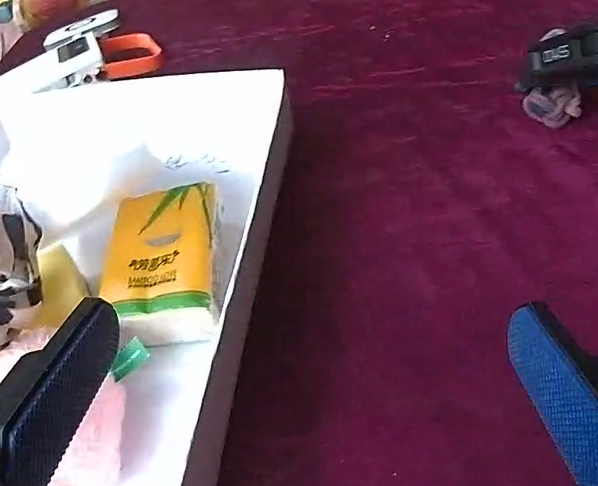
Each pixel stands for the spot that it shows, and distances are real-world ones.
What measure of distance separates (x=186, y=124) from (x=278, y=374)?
0.179 metres

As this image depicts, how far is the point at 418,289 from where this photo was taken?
0.646ft

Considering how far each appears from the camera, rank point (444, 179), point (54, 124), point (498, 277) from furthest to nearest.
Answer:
1. point (54, 124)
2. point (444, 179)
3. point (498, 277)

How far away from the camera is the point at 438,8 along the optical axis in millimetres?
383

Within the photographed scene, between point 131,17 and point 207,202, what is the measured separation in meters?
0.395

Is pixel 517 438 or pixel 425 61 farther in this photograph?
pixel 425 61

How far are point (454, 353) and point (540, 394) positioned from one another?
82 millimetres

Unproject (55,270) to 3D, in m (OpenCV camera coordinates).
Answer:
(-0.107, 0.015, 0.189)

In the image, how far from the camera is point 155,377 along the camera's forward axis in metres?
0.182

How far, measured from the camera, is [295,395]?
0.174m

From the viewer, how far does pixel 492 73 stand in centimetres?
29.9

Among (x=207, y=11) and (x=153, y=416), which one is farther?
(x=207, y=11)

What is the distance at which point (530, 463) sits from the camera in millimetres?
138

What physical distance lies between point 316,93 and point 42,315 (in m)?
0.226

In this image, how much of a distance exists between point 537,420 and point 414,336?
0.060 metres

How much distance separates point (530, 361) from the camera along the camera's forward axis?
9.9 cm

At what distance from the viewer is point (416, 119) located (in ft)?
0.903

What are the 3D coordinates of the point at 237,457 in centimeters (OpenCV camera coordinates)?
(-2.3, 7.9, 16.0)

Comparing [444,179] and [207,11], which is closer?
[444,179]

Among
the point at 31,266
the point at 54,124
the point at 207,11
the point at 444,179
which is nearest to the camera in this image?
the point at 31,266

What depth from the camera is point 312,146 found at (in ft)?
0.894

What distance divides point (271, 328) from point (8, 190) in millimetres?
127

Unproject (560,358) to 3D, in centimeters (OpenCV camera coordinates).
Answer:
(5.4, 2.6, 8.5)
